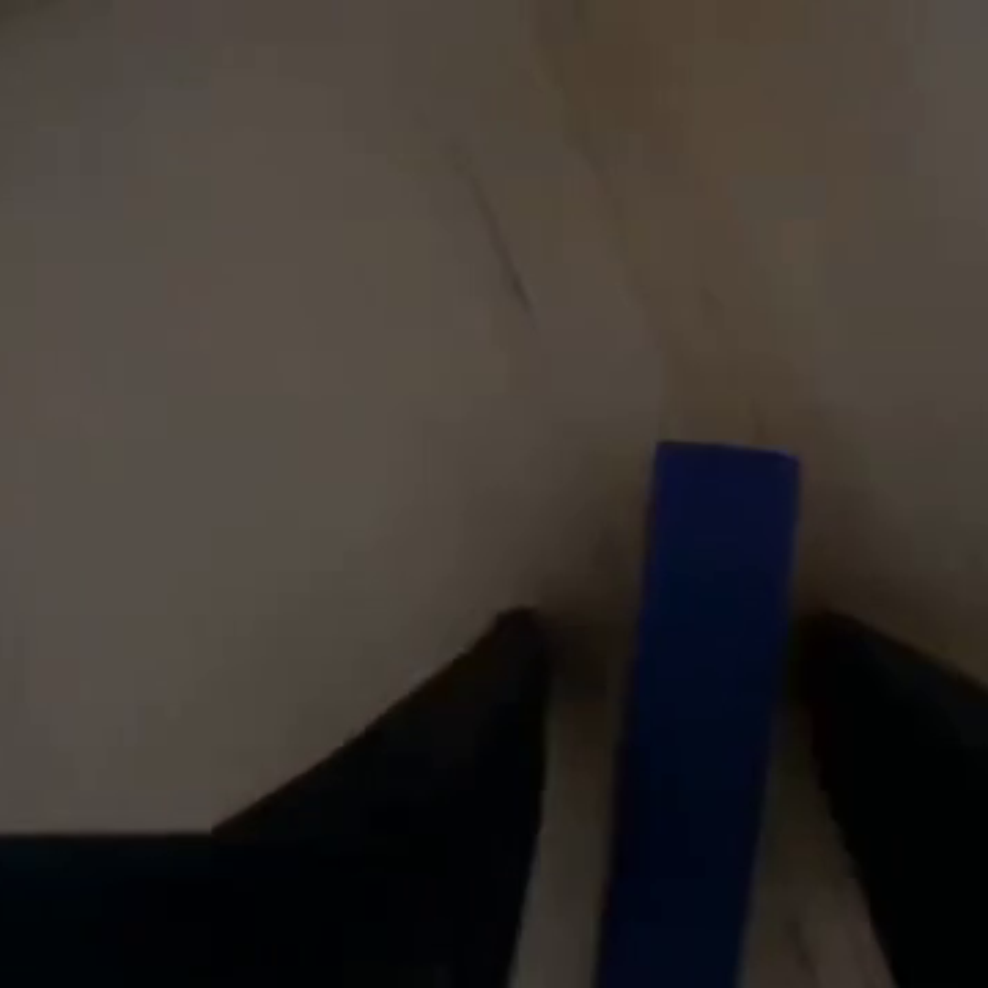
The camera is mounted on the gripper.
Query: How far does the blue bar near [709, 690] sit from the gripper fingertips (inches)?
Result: Approximately 1in
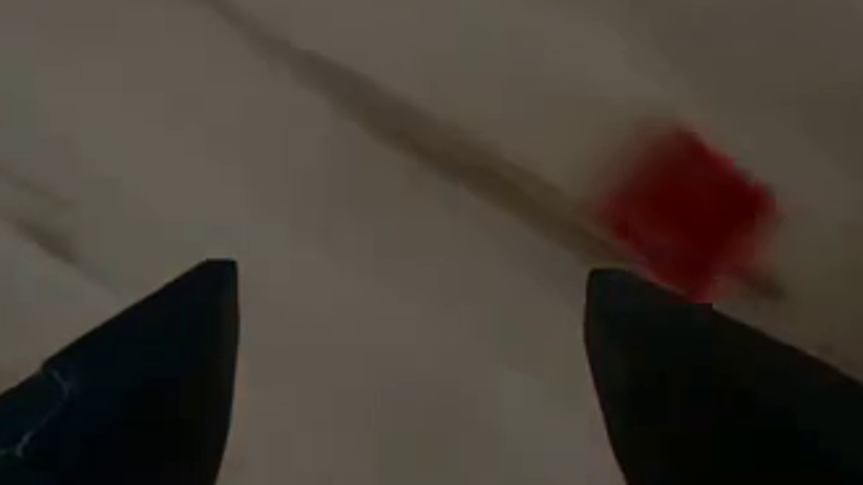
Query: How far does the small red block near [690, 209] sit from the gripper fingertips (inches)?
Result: Approximately 5in
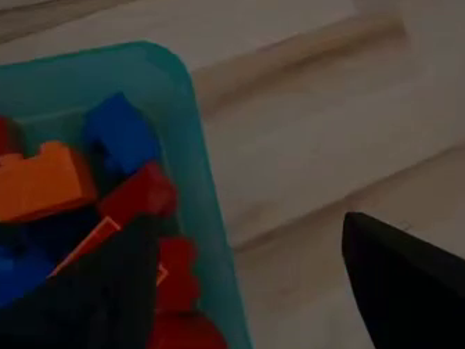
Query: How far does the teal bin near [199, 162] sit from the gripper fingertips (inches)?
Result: Approximately 3in
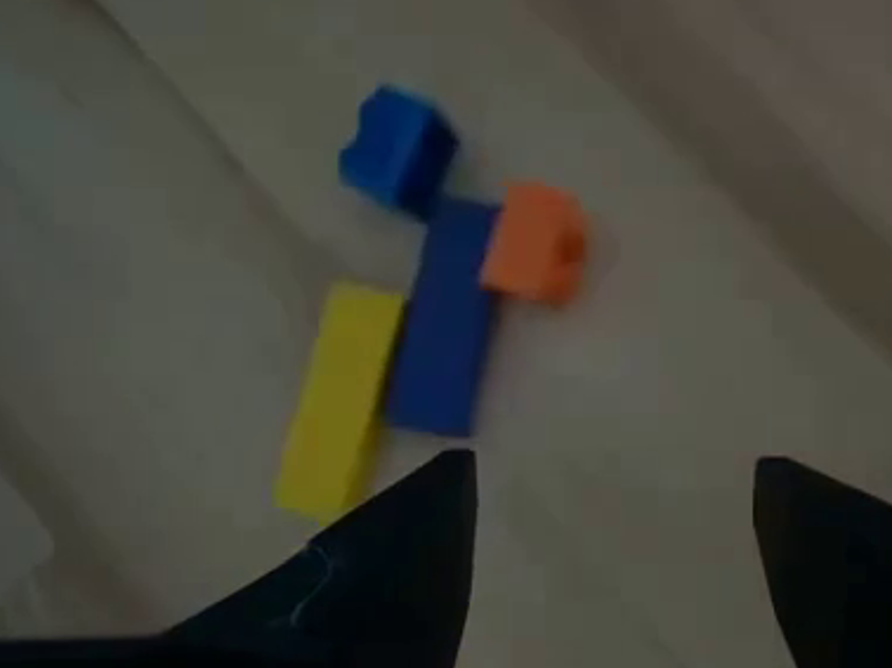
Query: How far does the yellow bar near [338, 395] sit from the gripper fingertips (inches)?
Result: Approximately 6in
